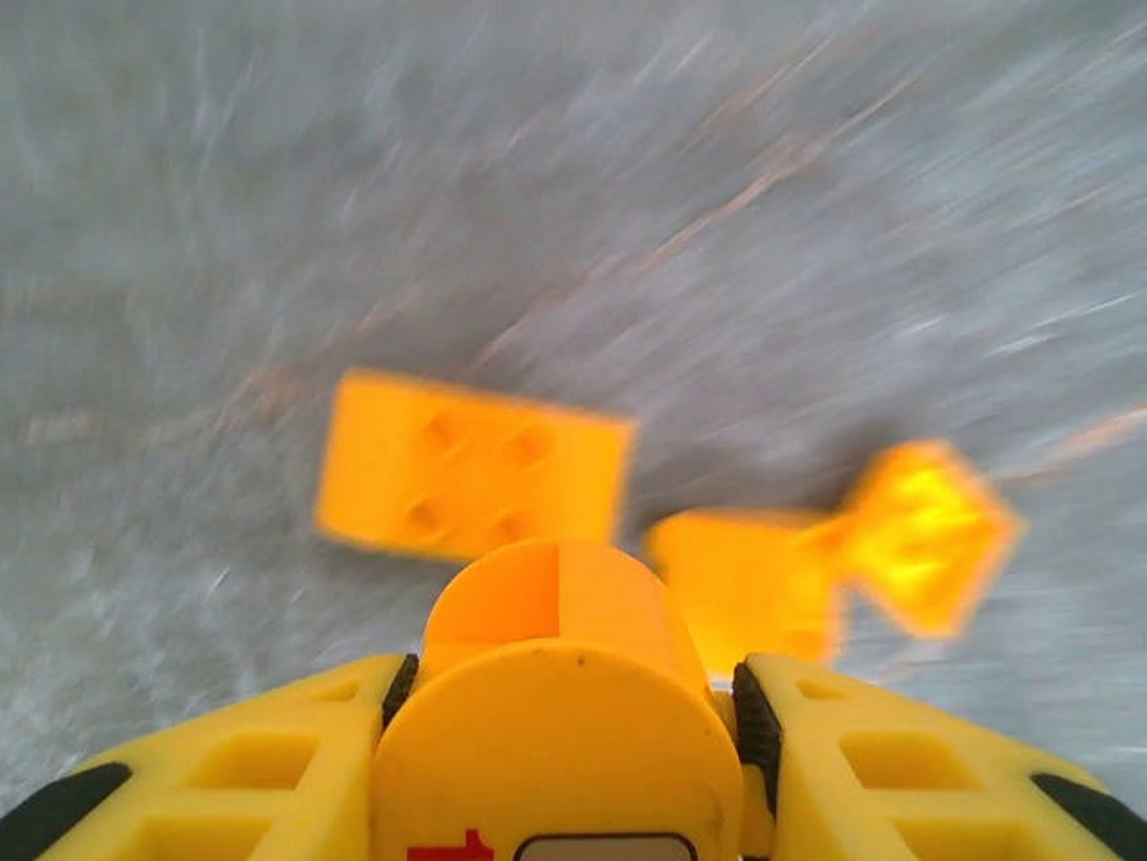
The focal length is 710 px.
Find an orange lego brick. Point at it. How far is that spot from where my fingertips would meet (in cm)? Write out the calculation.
Where the fingertips would meet: at (573, 693), depth ≈ 9.4 cm
Orange lego brick: at (439, 470), depth ≈ 13.5 cm
Forward = object depth - fingertip depth = 13.5 - 9.4 = 4.1 cm
Right of the fingertips ≈ -2.5 cm
Down from the fingertips ≈ -2.7 cm
Distance = √(forward² + right² + down²) = √(4.1² + (-2.5)² + (-2.7)²) = 5.5 cm
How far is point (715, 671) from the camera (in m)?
0.14
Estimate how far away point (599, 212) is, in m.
0.16
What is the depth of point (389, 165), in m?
0.15
